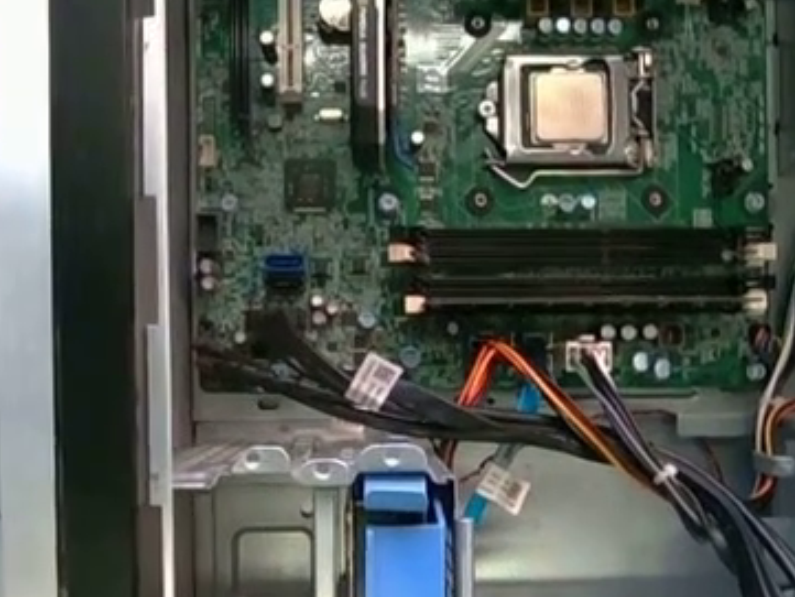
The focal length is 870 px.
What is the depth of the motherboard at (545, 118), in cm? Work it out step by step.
Actual size ≈ 24.4 cm
Edges: (199, 118), (769, 118)
Size in pixels = 769 − 199 = 570 px
Distance from the camera = focal length × actual size ÷ size in pixels = 870 × 24.4 ÷ 570 = 37.2 cm
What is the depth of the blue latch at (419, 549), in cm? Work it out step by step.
Actual size ≈ 2.2 cm
Edges: (367, 551), (449, 549)
Size in pixels = √((449 − 367)² + (551 − 549)²) = 82 px
Distance from the camera = focal length × actual size ÷ size in pixels = 870 × 2.2 ÷ 82 = 23.3 cm
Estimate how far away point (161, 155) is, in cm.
21.6
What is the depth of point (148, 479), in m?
0.21
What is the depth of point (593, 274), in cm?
36.2
